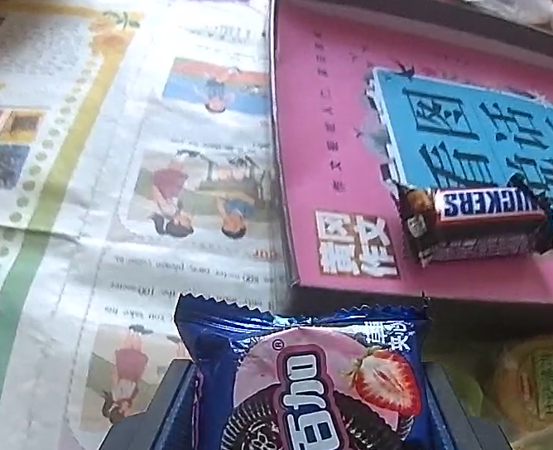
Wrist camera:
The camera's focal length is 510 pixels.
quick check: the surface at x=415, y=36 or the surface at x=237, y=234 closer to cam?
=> The surface at x=237, y=234.
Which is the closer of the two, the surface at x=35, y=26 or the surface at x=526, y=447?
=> The surface at x=526, y=447.
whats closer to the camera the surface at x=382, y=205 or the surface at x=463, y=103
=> The surface at x=382, y=205.
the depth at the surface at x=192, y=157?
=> 0.225 m.
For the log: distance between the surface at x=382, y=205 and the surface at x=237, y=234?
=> 0.062 m.
